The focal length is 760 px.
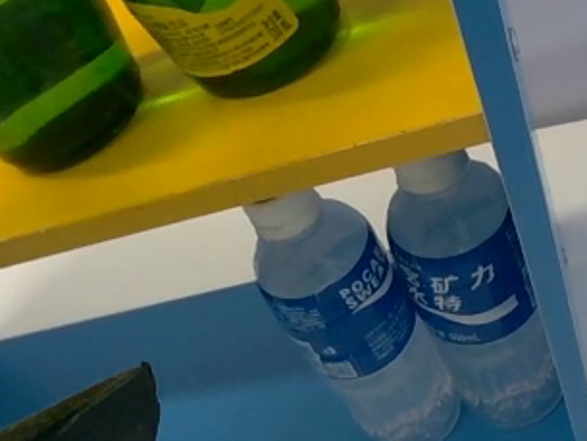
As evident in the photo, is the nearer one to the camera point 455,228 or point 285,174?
point 285,174

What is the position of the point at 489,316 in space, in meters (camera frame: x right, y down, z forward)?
(0.092, 0.045, 0.344)

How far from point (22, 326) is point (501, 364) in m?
0.47

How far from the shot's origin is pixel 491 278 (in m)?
0.33

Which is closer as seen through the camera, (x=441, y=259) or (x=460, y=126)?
(x=460, y=126)

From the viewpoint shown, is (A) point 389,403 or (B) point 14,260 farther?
(A) point 389,403

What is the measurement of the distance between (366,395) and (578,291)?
0.18 m

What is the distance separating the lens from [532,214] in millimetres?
243

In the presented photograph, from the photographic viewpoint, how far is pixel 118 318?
638mm

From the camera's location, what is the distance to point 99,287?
68.3 cm

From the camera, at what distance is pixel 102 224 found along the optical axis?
0.871ft

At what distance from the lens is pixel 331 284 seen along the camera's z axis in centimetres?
33.7

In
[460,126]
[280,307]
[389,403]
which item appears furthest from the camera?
[389,403]

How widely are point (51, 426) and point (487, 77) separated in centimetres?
14.5

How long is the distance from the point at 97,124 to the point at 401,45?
109 millimetres

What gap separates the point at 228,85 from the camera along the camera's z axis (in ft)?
0.88

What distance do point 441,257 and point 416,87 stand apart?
4.18 inches

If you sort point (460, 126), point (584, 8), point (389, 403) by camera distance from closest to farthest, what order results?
point (460, 126)
point (389, 403)
point (584, 8)

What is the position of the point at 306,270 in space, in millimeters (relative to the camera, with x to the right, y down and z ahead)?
(7, 23, 339)

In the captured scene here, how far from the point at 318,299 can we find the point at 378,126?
0.12m

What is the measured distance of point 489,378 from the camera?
389mm

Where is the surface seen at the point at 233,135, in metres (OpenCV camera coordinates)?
(-0.019, -0.028, 0.260)

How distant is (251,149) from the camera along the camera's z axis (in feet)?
0.82
